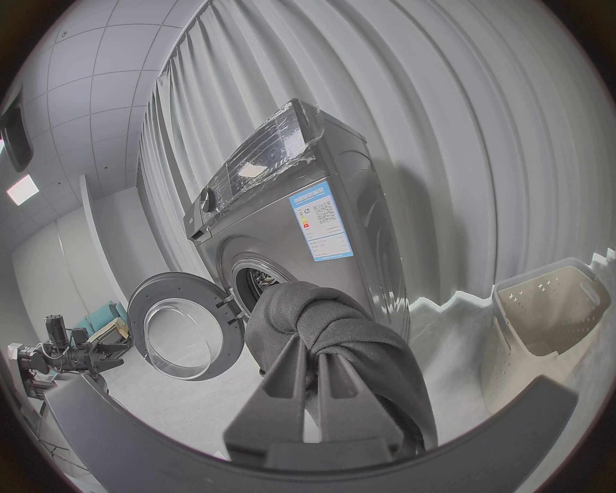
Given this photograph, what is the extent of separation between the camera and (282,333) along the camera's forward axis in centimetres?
9.5

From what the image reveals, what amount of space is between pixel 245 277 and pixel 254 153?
1.332 ft

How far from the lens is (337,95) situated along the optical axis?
53.9 centimetres

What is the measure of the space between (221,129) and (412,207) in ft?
4.055

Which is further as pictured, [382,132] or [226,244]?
[382,132]

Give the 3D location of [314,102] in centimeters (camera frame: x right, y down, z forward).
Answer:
(3.0, -68.2, 64.2)

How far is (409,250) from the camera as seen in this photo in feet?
2.326

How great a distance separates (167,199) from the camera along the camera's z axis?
4.660 ft

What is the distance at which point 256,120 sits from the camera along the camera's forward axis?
2.516ft

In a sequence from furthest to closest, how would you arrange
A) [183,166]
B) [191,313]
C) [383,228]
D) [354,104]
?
1. [183,166]
2. [354,104]
3. [191,313]
4. [383,228]

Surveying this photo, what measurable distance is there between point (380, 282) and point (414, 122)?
62.5 cm

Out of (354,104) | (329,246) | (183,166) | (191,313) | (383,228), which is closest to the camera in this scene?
(329,246)

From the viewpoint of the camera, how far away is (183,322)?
0.465m

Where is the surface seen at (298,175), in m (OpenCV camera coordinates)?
(-0.013, -0.098, 0.223)

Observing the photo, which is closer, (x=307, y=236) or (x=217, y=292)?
(x=307, y=236)

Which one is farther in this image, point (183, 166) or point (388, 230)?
point (183, 166)

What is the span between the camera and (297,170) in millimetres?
221

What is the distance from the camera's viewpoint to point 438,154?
512 mm

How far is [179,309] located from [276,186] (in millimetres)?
541

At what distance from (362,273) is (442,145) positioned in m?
0.693

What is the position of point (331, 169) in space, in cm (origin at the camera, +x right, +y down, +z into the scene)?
(3.2, -10.3, 21.2)

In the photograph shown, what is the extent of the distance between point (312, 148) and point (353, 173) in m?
0.122

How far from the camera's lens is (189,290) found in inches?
18.65
